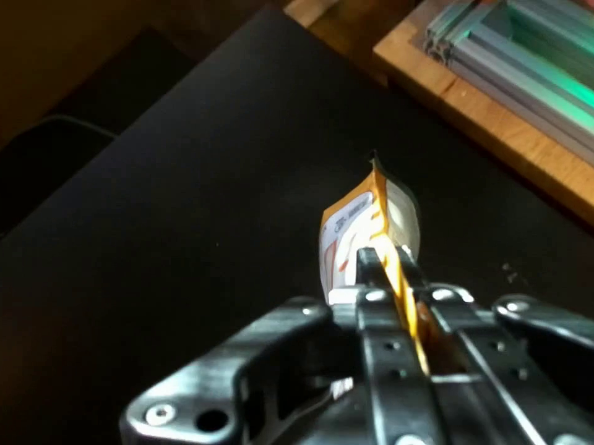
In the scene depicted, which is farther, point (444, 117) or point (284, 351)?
point (444, 117)

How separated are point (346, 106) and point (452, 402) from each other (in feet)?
1.459

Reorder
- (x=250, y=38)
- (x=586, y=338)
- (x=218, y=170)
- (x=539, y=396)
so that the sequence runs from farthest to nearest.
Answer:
(x=250, y=38) → (x=218, y=170) → (x=586, y=338) → (x=539, y=396)

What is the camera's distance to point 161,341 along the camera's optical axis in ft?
1.474

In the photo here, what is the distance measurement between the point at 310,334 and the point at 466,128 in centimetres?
44.5

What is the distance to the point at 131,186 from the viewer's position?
20.48 inches

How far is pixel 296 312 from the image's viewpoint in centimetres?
11.8

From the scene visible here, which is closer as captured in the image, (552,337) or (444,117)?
(552,337)

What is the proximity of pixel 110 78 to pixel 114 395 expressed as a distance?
34.33 inches

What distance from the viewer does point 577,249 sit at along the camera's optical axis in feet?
1.327

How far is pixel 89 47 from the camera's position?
103.1 centimetres

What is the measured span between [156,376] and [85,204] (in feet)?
0.715

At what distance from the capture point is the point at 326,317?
11.9 cm

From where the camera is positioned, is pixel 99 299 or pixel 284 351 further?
pixel 99 299

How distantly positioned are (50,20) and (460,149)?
0.883 metres

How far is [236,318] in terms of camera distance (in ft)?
1.451

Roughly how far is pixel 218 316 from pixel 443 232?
23.3 centimetres

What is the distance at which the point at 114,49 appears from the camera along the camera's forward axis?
1.083 m

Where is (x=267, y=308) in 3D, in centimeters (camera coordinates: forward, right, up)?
(44.0, -2.9, -8.4)

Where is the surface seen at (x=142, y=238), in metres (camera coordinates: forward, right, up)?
(0.494, -0.167, -0.017)

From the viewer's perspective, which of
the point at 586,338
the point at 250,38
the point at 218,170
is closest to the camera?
the point at 586,338

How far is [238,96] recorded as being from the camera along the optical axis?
21.06 inches

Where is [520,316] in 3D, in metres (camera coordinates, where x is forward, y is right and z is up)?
(0.116, 0.057, -0.024)
